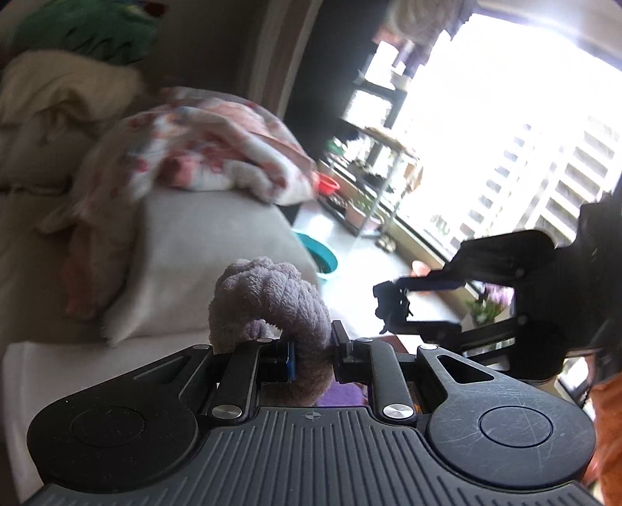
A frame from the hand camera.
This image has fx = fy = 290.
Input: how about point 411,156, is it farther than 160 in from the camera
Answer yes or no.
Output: No
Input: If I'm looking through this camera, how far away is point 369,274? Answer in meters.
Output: 1.926 m
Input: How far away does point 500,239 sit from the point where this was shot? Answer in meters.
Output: 0.199 m
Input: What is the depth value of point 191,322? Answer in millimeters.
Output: 369 mm
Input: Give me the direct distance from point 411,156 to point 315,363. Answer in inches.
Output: 85.8 in
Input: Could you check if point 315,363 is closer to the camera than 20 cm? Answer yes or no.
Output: Yes
